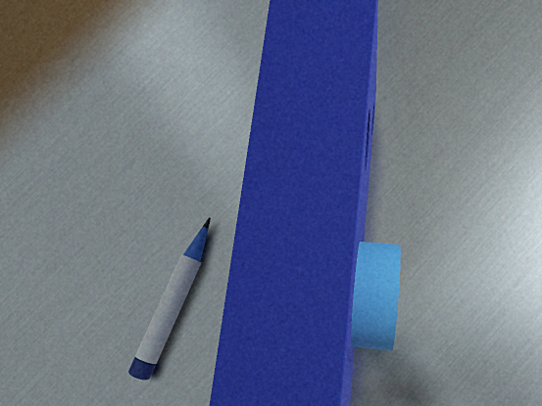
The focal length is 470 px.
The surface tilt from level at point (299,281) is 0°.
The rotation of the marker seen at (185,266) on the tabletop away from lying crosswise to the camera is 67°.
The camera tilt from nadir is 21°.
